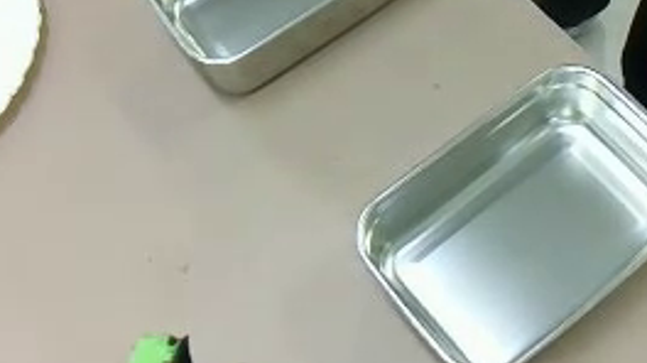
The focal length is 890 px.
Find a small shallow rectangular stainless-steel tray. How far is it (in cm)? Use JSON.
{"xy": [555, 197], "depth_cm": 55.7}
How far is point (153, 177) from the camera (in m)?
0.592
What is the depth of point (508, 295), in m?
0.529
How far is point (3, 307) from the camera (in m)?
0.554
